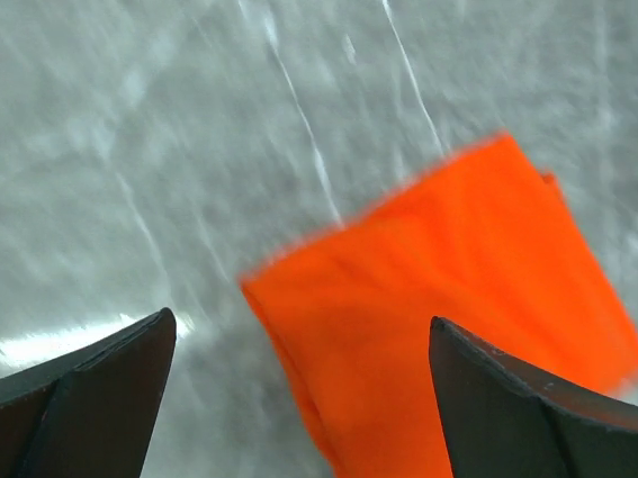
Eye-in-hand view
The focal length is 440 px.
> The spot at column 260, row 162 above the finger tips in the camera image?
yes
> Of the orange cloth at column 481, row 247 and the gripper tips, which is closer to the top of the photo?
the orange cloth at column 481, row 247
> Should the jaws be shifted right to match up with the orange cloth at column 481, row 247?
yes
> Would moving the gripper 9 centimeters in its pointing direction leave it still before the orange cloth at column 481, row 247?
yes
